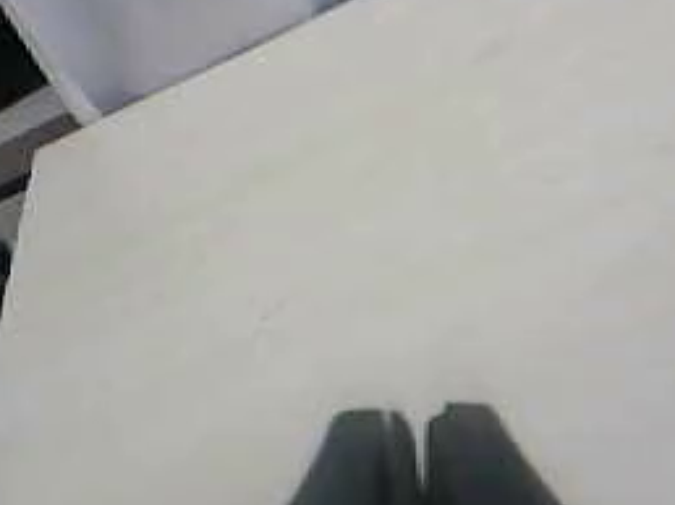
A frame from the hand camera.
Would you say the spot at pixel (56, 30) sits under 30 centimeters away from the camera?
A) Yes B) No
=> B
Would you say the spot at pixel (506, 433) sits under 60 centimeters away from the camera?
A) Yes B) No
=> A
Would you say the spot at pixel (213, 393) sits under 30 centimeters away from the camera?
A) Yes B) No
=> B
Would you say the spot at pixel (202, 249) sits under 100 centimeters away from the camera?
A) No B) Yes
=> B
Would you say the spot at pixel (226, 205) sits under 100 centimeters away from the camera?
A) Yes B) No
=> A
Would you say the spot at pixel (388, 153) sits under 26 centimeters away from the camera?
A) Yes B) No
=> B
